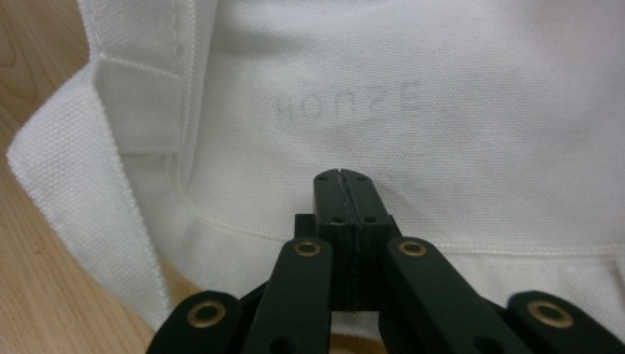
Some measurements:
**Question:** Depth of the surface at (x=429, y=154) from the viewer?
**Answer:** roughly 12.5 centimetres

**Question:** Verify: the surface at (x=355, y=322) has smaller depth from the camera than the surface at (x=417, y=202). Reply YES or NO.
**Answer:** YES

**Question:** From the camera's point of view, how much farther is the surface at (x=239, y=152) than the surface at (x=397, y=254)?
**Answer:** roughly 4.8 centimetres

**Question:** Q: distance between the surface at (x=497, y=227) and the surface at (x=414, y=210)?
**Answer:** roughly 3.4 centimetres

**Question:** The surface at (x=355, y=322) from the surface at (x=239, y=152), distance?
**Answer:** roughly 6.7 centimetres

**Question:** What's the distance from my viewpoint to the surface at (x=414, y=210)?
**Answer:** roughly 11.1 centimetres

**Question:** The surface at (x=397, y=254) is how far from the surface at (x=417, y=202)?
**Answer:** roughly 5.0 centimetres

